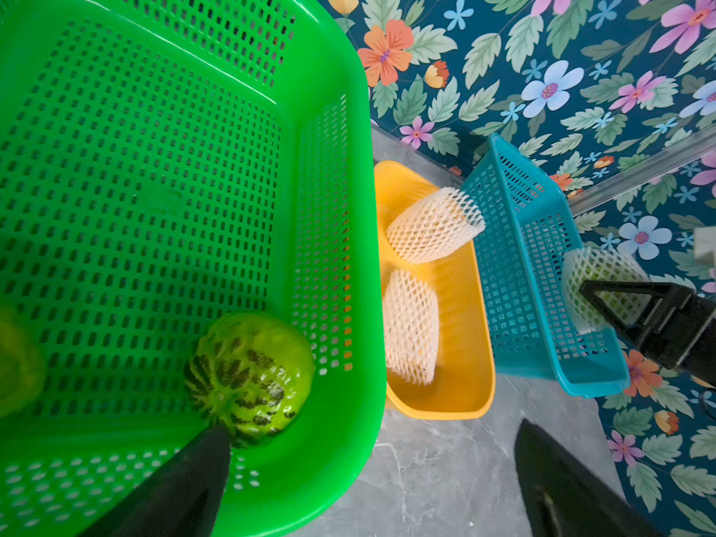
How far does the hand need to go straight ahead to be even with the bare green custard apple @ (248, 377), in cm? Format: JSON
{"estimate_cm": 5.6}
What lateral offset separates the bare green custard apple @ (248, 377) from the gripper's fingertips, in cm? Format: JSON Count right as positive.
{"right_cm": -6.9}
